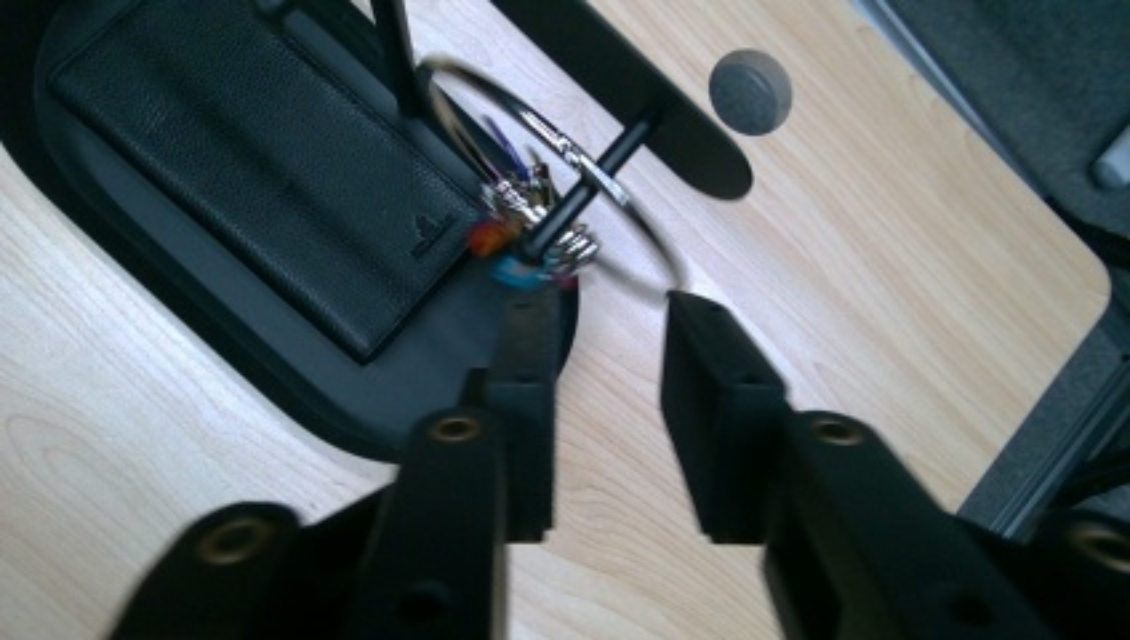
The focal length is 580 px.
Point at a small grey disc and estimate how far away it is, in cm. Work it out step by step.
Position in the image: (752, 89)
Endpoints: (750, 49), (750, 134)
Span in the image = 134 - 49 = 85 px
True span ≈ 4.9 cm
Distance = focal length × true span / span in the image = 580 × 4.9 / 85 = 33.4 cm
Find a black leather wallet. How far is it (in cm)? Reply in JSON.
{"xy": [265, 148], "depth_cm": 28.3}
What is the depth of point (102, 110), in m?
0.269
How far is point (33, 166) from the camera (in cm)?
26.7
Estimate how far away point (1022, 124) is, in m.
1.114
